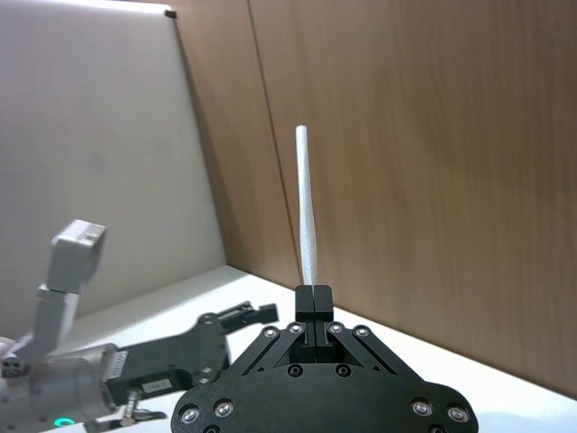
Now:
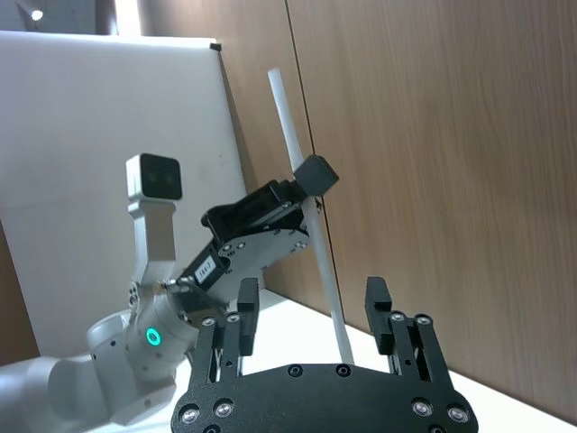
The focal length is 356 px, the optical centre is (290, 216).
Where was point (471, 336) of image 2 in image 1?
[418, 298]
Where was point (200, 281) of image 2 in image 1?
moved
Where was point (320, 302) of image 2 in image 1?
[280, 275]
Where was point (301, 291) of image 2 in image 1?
[262, 265]
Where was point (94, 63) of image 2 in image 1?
out of view
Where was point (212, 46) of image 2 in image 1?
[166, 13]
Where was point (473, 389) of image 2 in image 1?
[420, 347]
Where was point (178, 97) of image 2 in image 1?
[130, 67]
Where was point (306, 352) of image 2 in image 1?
hidden
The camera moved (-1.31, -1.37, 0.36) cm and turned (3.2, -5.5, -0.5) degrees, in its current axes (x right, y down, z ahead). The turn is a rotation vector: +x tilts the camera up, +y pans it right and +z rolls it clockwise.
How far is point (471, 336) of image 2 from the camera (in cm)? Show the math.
In image 1: (418, 298)
Lens distortion: small
Corrected for the turn = (418, 298) rotated by (-3.2, 5.5, 0.5) degrees = (460, 324)
Shift in y = 324 - 336 = -12 px
Pixels from centre = 324 - 216 = 108 px
Depth = (focal length * move down - pixels from centre * move ahead) / shift = (356 * (-1.37) - 108 * 0.36) / (-12) = (-487.72 - 38.88) / (-12) = -526.6 / (-12) = 43.9 cm
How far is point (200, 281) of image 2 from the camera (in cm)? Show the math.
In image 1: it moved, so can't triangulate
Depth by eye ≈ 27.4 cm
